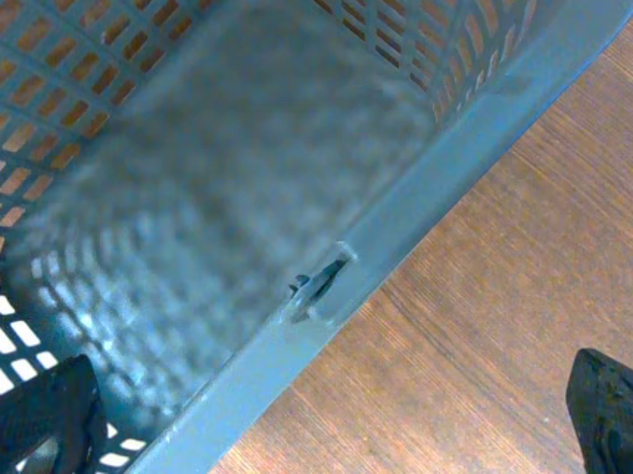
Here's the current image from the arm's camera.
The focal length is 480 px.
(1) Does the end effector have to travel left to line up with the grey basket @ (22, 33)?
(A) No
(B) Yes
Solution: (B) Yes
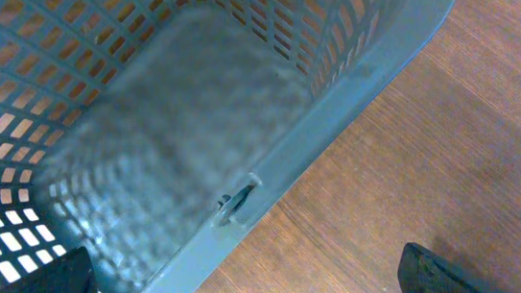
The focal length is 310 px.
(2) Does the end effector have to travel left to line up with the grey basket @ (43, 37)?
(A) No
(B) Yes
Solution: (B) Yes
